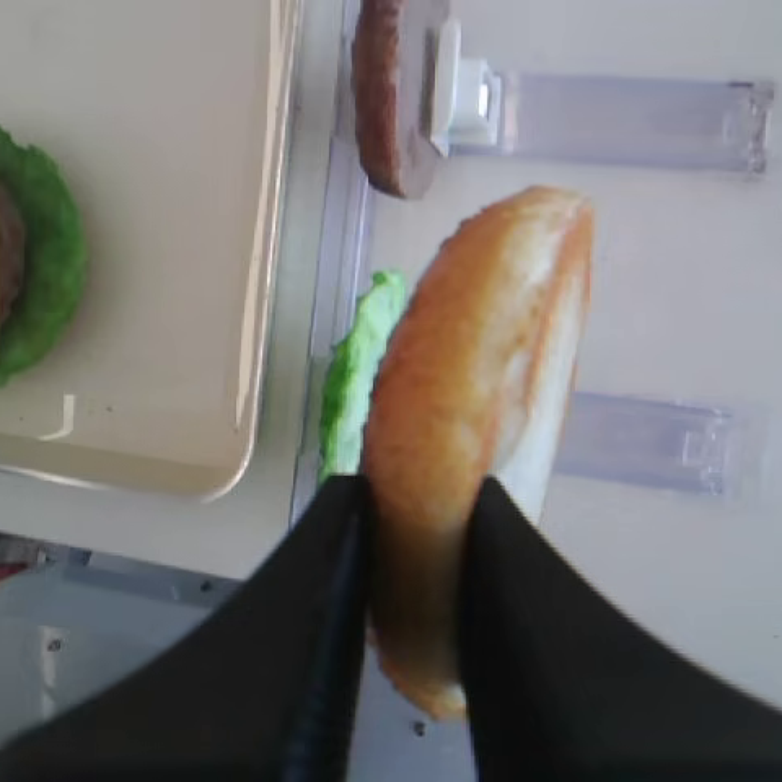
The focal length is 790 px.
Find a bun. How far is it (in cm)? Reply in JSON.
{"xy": [471, 390], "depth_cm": 10.7}
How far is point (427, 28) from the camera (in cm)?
27.1
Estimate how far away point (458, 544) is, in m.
0.109
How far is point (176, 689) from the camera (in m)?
0.065
